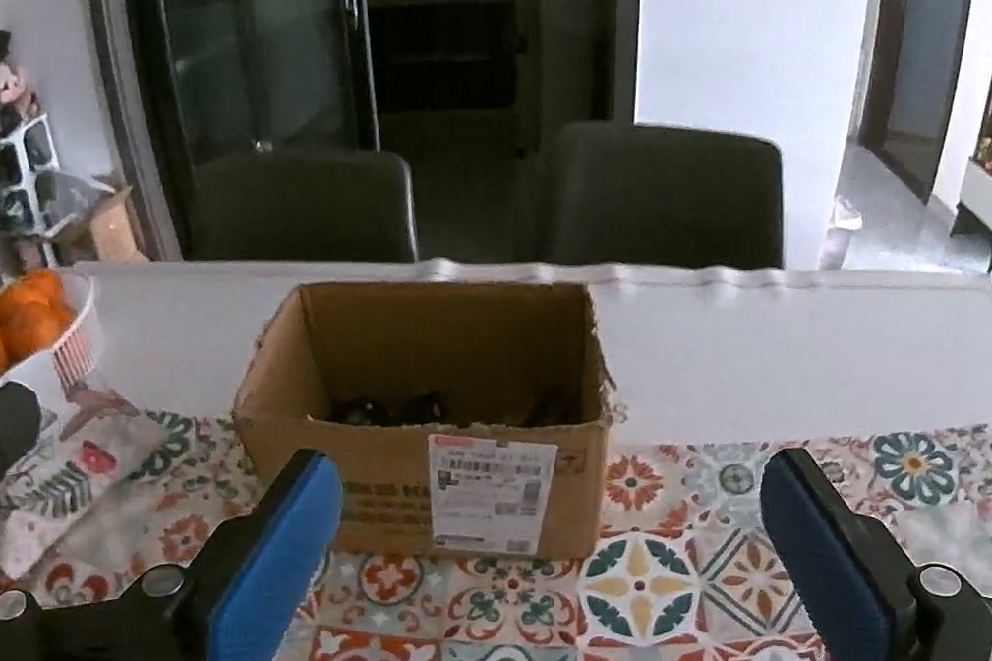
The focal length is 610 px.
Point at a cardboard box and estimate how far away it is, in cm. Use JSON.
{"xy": [504, 486], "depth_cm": 36.3}
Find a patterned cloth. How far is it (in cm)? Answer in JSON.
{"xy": [664, 655], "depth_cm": 35.6}
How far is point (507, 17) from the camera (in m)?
3.093
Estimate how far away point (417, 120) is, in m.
3.368
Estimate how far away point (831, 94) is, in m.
1.441
